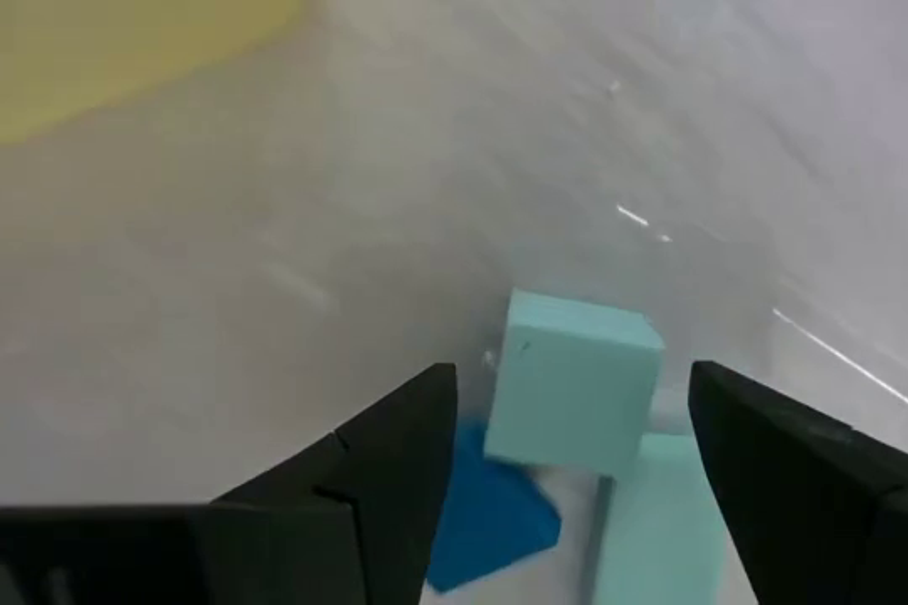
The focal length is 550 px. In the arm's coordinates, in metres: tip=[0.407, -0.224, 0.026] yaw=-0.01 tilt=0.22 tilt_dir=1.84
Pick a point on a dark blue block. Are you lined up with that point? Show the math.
Dark blue block: at (490, 515)
Where the gripper would land: (587, 390)
Offset right in the image ~ -0.022 m
Offset up in the image ~ -0.031 m
Image right, in the arm's axes = (cos(yaw), sin(yaw)) = (cos(-0.01), sin(-0.01)) = (1.000, -0.010)
Image up, in the arm's axes = (-sin(yaw), cos(yaw)) = (0.010, 1.000)
Move = offset right * image right + offset up * image up = -0.022 * (1.000, -0.010) + (-0.031) * (0.010, 1.000) = (-0.022, -0.031) m
New position = tip + move = (0.407, -0.224) + (-0.022, -0.031) = (0.385, -0.255) m
Distance to move = sqrt((-0.022)**2 + (-0.031)**2) = 0.038 m
Lined up (within 0.02 m)? 0.038 >= 0.02, so no
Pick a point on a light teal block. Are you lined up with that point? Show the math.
Light teal block: at (572, 395)
Where the gripper would land: (587, 390)
Offset right in the image ~ -0.003 m
Offset up in the image ~ -0.001 m
Image right, in the arm's axes = (cos(yaw), sin(yaw)) = (cos(-0.01), sin(-0.01)) = (1.000, -0.010)
Image up, in the arm's axes = (-sin(yaw), cos(yaw)) = (0.010, 1.000)
Move = offset right * image right + offset up * image up = -0.003 * (1.000, -0.010) + (-0.001) * (0.010, 1.000) = (-0.003, -0.001) m
New position = tip + move = (0.407, -0.224) + (-0.003, -0.001) = (0.404, -0.225) m
Distance to move = sqrt((-0.003)**2 + (-0.001)**2) = 0.003 m
Lined up (within 0.02 m)? 0.003 < 0.02, so yes
